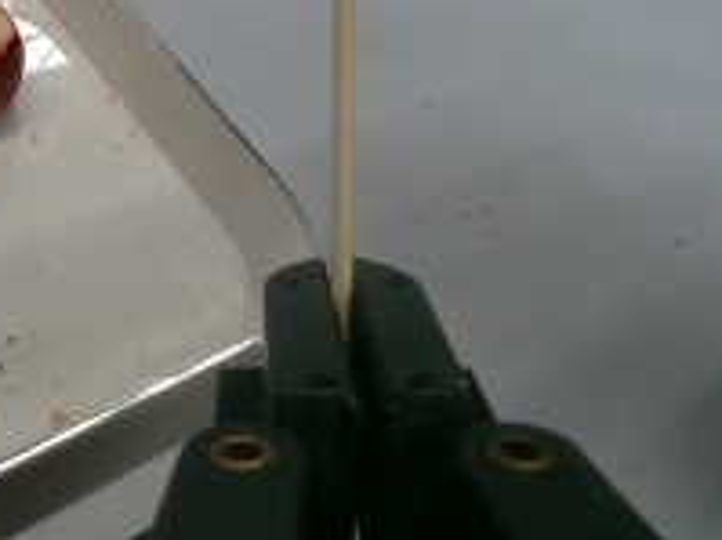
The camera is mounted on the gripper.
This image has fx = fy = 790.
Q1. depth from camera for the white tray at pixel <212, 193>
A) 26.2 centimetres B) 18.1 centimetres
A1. B) 18.1 centimetres

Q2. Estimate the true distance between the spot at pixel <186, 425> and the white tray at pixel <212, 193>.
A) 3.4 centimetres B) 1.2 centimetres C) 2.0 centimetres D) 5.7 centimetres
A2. D) 5.7 centimetres

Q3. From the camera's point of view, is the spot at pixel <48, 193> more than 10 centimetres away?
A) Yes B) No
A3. A) Yes

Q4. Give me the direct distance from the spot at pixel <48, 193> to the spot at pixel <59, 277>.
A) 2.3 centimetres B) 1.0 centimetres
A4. A) 2.3 centimetres

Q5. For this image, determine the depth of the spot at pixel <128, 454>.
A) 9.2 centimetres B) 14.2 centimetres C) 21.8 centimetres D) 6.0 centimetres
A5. B) 14.2 centimetres

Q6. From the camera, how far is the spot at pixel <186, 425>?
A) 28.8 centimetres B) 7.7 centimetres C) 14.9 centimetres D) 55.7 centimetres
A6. C) 14.9 centimetres

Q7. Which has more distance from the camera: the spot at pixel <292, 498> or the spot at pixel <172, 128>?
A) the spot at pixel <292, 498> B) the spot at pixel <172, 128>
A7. B) the spot at pixel <172, 128>

